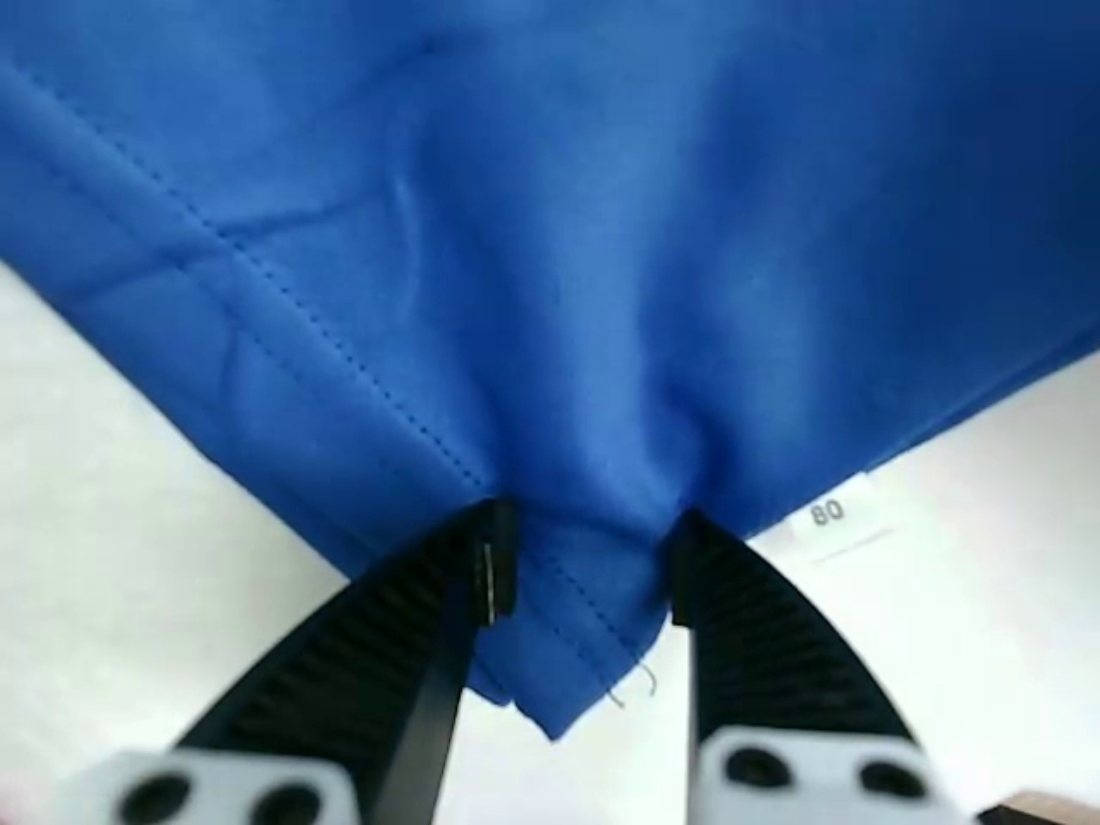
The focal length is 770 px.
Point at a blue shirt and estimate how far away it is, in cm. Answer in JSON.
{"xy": [568, 256], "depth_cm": 11.0}
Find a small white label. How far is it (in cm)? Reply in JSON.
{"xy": [832, 513], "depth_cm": 12.7}
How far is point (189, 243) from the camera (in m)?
0.112
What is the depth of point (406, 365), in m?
0.120
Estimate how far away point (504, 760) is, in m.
0.150
